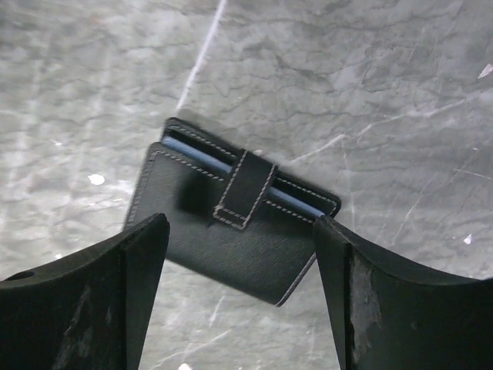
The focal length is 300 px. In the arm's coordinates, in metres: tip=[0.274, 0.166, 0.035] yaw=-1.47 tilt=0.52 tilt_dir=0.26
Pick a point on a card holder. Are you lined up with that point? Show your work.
Card holder: pixel (240, 215)
Where the gripper would land: (251, 195)
Error right in the picture ~ -0.006 m
Error up in the picture ~ -0.013 m
Picture right, in the arm's axes = (cos(yaw), sin(yaw)) = (cos(-1.47), sin(-1.47)) = (0.101, -0.995)
Picture up, in the arm's axes = (-sin(yaw), cos(yaw)) = (0.995, 0.101)
Move = error right * picture right + error up * picture up = -0.006 * (0.101, -0.995) + (-0.013) * (0.995, 0.101) = (-0.014, 0.005) m
New position = tip + move = (0.274, 0.166) + (-0.014, 0.005) = (0.260, 0.171) m
Distance to move = sqrt((-0.014)**2 + 0.005**2) = 0.015 m
Lined up (within 0.02 m)? 0.015 < 0.02, so yes
